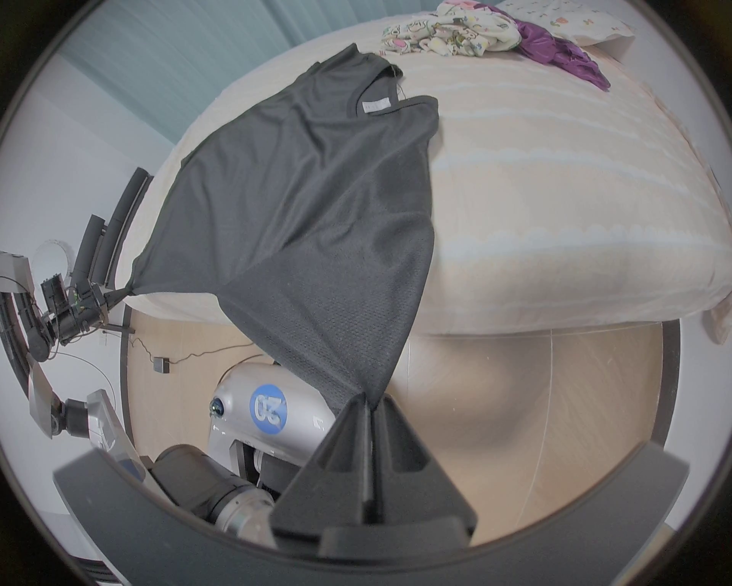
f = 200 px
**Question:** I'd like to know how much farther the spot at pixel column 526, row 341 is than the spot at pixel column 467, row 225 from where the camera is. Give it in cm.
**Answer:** 30.6 centimetres

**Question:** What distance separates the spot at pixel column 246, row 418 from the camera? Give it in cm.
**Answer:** 32.6 centimetres

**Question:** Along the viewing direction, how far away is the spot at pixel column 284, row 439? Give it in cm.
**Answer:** 29.5 centimetres

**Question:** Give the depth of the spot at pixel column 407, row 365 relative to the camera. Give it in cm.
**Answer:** 52.0 centimetres

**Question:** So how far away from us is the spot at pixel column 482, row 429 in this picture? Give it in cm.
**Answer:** 41.4 centimetres

